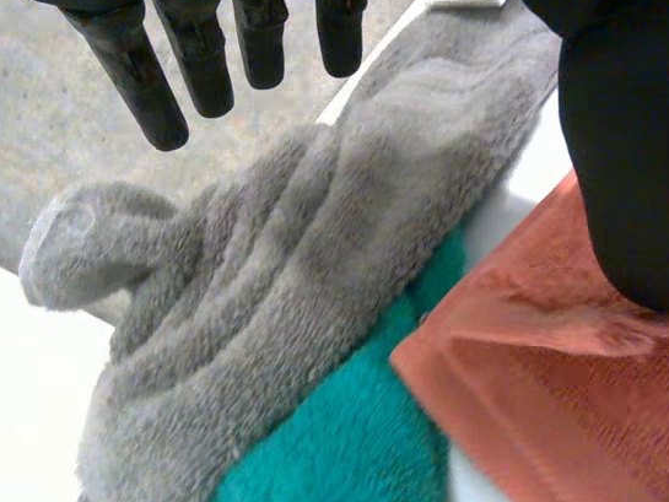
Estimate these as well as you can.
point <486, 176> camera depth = 19 centimetres.
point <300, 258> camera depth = 17 centimetres.
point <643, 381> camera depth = 12 centimetres.
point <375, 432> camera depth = 13 centimetres.
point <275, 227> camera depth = 20 centimetres.
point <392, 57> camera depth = 28 centimetres.
